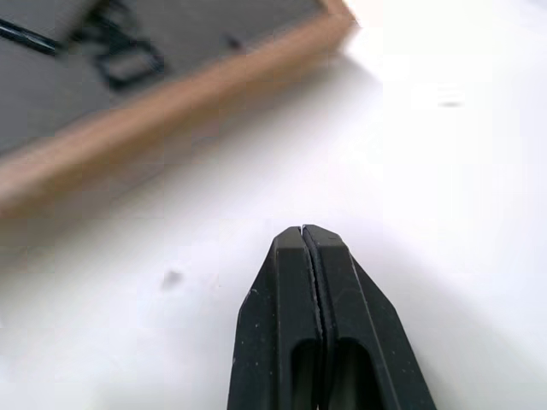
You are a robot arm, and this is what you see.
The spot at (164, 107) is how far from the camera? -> 10.3 cm
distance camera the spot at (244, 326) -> 6.3 cm
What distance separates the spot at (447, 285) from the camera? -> 10.3 cm
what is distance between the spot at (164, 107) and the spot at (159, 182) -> 2.4 cm
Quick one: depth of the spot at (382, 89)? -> 14.2 cm
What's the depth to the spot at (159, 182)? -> 11.0 cm
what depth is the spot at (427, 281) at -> 10.3 cm
